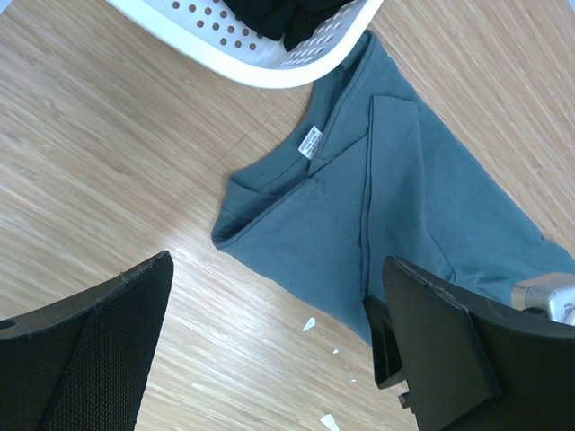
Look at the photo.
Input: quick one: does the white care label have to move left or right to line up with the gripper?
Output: left
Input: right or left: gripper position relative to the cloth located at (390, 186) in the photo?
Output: left
